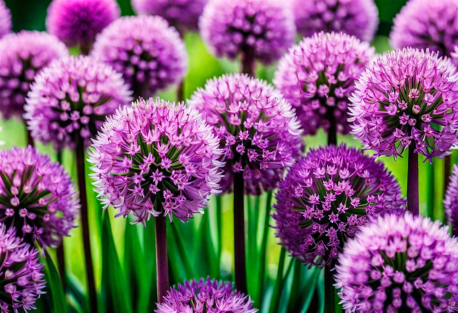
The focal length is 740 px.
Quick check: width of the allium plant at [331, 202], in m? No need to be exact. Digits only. 0.11
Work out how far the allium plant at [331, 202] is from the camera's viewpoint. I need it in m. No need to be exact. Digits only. 0.60
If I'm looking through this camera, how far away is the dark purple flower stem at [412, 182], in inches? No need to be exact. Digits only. 22
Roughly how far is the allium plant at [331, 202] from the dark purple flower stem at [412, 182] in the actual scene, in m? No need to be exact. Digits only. 0.07
